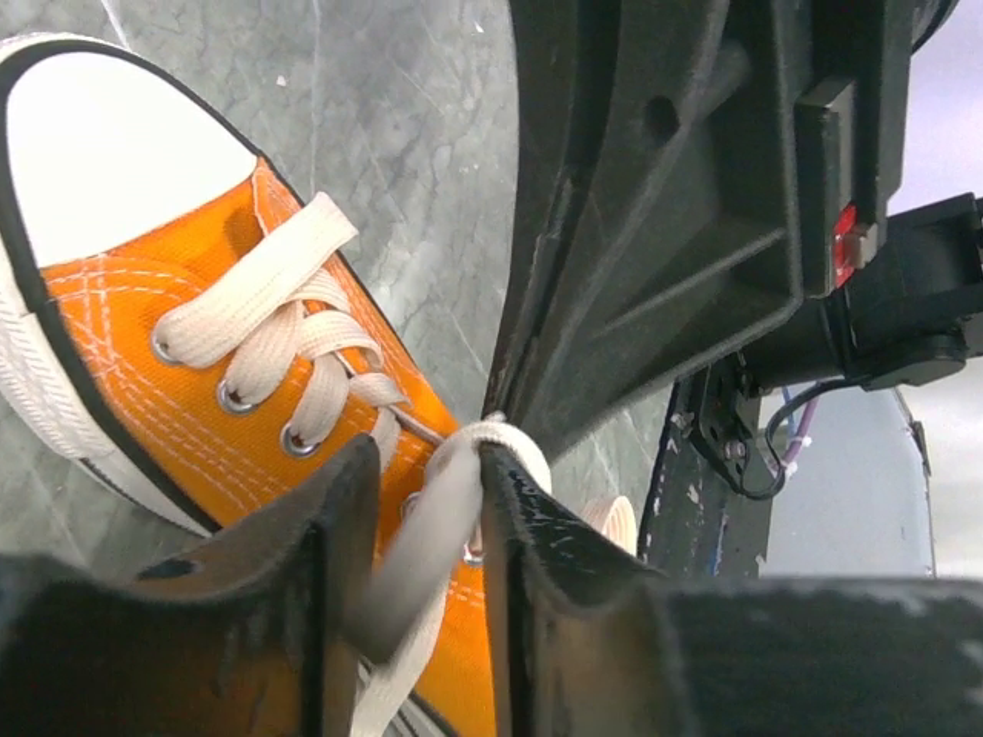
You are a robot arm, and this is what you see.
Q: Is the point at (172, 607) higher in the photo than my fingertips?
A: no
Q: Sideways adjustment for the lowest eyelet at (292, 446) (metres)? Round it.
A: left: 0.03
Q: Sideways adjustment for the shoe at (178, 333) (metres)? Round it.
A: left: 0.05
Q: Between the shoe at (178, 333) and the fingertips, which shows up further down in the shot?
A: the fingertips
